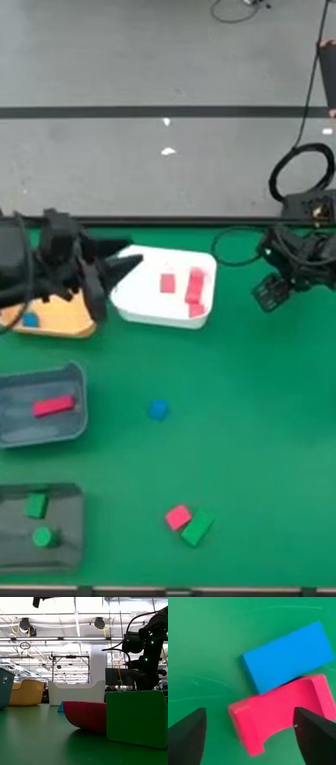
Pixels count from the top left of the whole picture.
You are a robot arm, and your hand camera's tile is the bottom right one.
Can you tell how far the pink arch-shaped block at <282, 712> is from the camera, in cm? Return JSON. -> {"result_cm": 13.2}
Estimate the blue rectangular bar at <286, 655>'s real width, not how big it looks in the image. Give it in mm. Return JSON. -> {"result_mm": 28}
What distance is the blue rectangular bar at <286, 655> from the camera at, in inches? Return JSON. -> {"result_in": 5.3}
